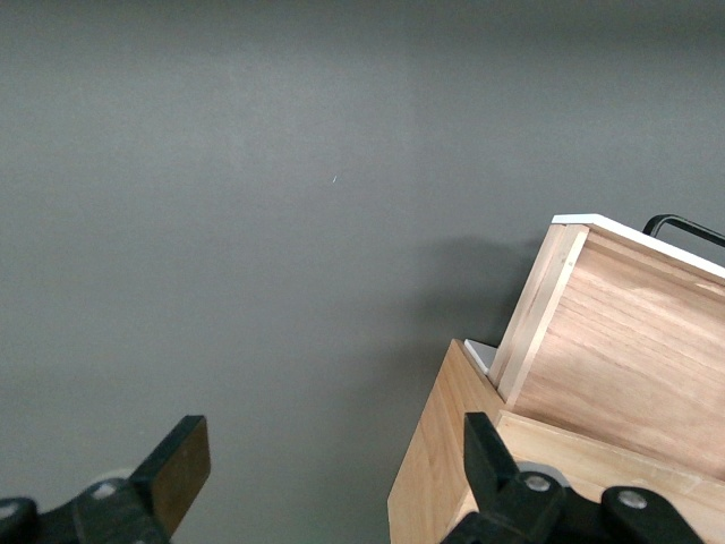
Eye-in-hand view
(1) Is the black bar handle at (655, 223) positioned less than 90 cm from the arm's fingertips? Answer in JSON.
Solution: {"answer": true}
